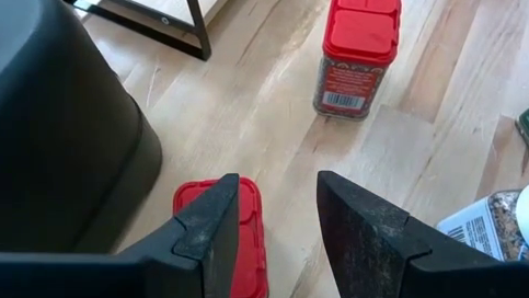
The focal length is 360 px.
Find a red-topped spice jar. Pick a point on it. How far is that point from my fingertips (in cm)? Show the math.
Where the fingertips would meet: pixel (275, 190), depth ≈ 11.0 cm
Red-topped spice jar: pixel (360, 41), depth ≈ 23.4 cm
Ahead = object depth - fingertip depth = 23.4 - 11.0 = 12.4 cm
Right of the fingertips ≈ 6.8 cm
Down from the fingertips ≈ -7.7 cm
Straight-line distance = sqrt(ahead^2 + right^2 + down^2) = sqrt(12.4^2 + 6.8^2 + (-7.7)^2) = 16.1 cm
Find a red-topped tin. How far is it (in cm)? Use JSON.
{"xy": [251, 282], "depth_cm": 17.6}
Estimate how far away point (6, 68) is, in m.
0.142
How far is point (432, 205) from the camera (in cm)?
26.4
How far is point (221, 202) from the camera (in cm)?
8.3
